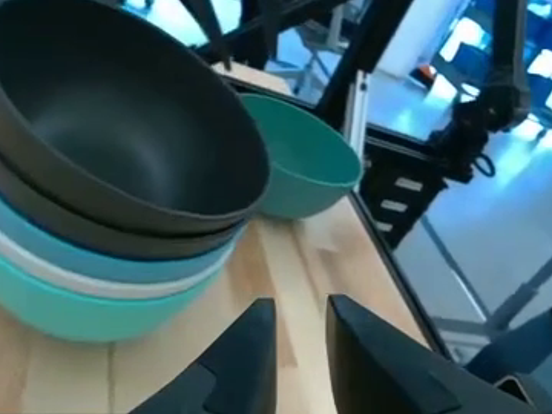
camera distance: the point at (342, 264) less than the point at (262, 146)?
Nope
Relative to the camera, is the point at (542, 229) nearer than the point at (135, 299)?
Nope
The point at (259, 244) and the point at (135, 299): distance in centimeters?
Around 22.3 cm
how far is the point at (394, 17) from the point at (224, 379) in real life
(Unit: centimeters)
Around 61.2 cm
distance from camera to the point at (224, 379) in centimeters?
Around 6.6 cm
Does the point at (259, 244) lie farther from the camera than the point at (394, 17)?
Nope
